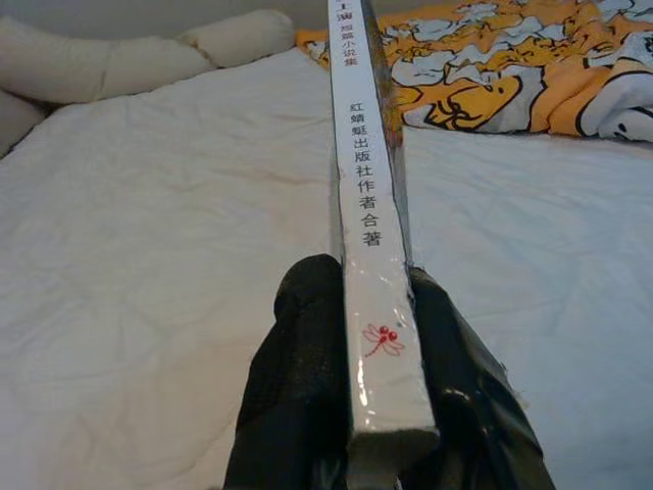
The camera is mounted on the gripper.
Quick one: the spot at pixel (293, 26) or the spot at pixel (465, 114), which is farther out from the camera?
[A] the spot at pixel (293, 26)
[B] the spot at pixel (465, 114)
[A]
what is distance of the spot at pixel (193, 35) to the camera
[A] 44.3 inches
[B] 175.5 inches
[C] 22.3 inches
[D] 88.2 inches
[A]
Camera distance of the spot at pixel (441, 91)?
[A] 26.2 inches
[B] 39.2 inches
[A]
Give me the depth of the spot at pixel (372, 140).
[A] 5.3 inches
[B] 3.7 inches
[B]
Measure the straight-line distance from the spot at pixel (616, 118) to the spot at pixel (465, 114).
[A] 19.2 inches
[B] 7.3 inches
[C] 11.8 inches
[B]
the spot at pixel (616, 118) further than 10 inches from cam
[A] Yes
[B] No
[A]
what depth is the spot at pixel (519, 150) at
[A] 20.8 inches
[B] 11.6 inches
[A]
